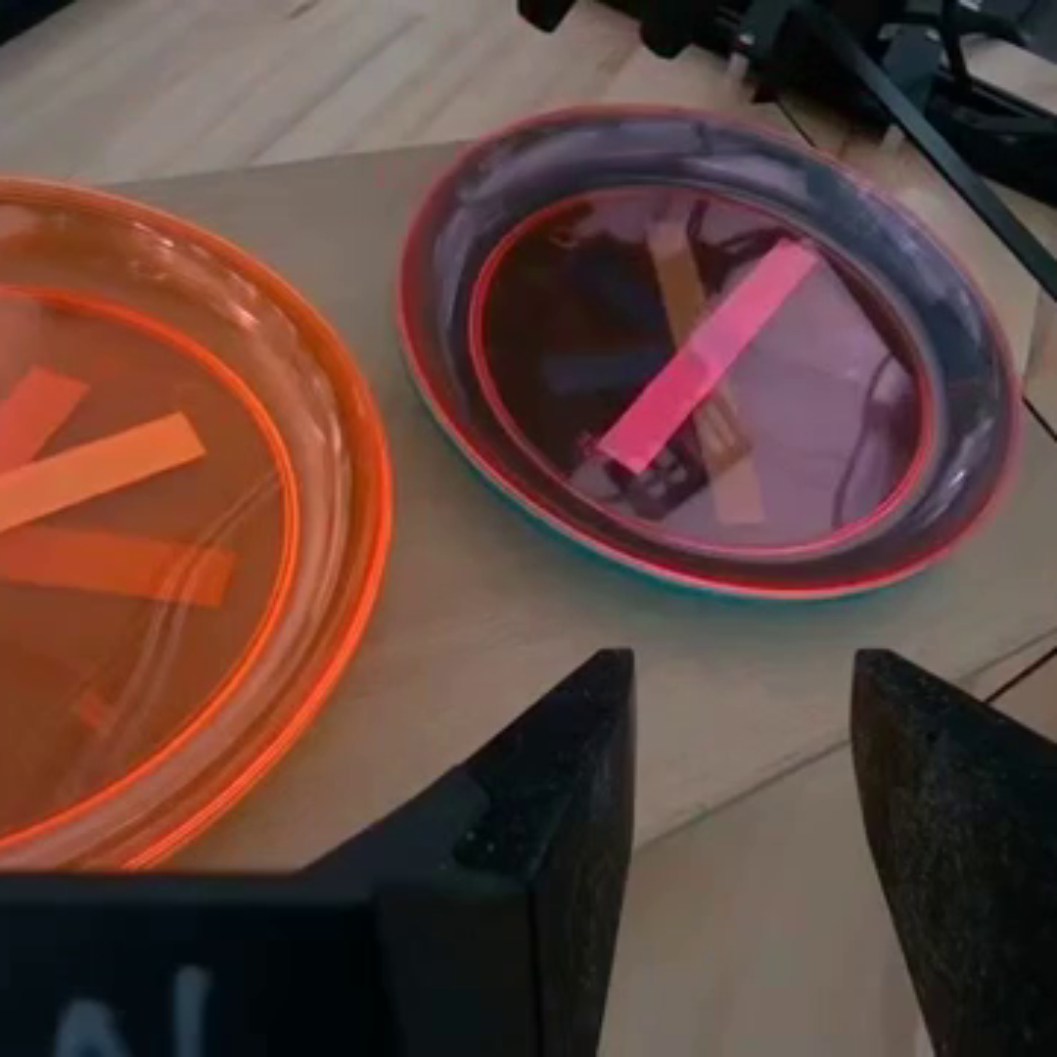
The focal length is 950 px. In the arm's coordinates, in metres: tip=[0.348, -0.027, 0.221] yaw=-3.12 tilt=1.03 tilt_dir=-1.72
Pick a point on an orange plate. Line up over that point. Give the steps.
Orange plate: at (63, 480)
Going straight down, the gripper lands at: (609, 905)
Offset right in the picture ≈ -0.114 m
Offset up in the picture ≈ 0.067 m
Picture right, in the arm's axes = (cos(yaw), sin(yaw)) = (cos(-3.12), sin(-3.12)) = (-1.000, -0.022)
Picture up, in the arm's axes = (-sin(yaw), cos(yaw)) = (0.022, -1.000)
Move = offset right × picture right + offset up × picture up = -0.114 × (-1.000, -0.022) + 0.067 × (0.022, -1.000) = (0.115, -0.064) m
Goal = tip + move = (0.348, -0.027) + (0.115, -0.064) = (0.463, -0.091) m
Distance to move = √(0.115² + (-0.064)²) = 0.132 m
Lined up before the move (within 0.02 m)? 0.132 ≥ 0.02, so no
